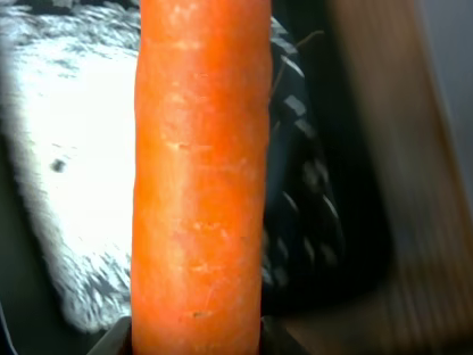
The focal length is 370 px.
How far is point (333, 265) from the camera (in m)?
0.207
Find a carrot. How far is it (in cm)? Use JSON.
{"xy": [204, 63], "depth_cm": 7.2}
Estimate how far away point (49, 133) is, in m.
0.205
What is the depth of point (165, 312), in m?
0.076
